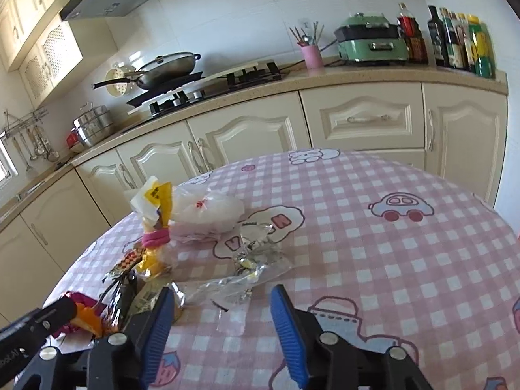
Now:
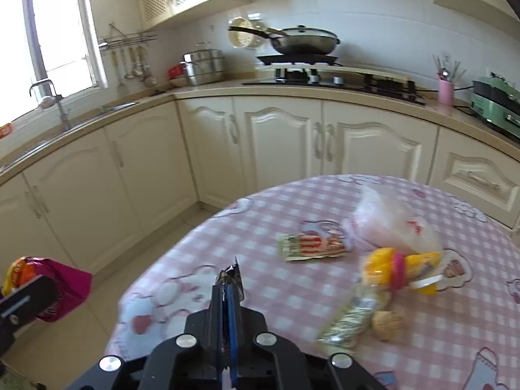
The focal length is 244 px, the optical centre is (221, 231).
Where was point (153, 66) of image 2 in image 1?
[52, 140]
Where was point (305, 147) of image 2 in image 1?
[189, 168]
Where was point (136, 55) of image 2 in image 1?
[34, 135]
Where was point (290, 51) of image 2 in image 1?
[153, 85]
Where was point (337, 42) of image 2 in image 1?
[197, 57]
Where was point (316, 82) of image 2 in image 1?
[179, 105]
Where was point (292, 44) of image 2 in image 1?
[153, 78]
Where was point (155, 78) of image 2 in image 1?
[57, 151]
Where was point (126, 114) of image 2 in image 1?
[36, 195]
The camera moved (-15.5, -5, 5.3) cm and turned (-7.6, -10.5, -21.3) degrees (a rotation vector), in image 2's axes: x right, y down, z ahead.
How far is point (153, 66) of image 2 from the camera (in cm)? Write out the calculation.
Same point in image 1: (52, 140)
Lens distortion: too large to triangulate
Estimated depth ≈ 145.6 cm
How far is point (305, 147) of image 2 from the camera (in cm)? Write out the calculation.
Same point in image 1: (189, 168)
Lens distortion: too large to triangulate
Estimated depth ≈ 83.5 cm
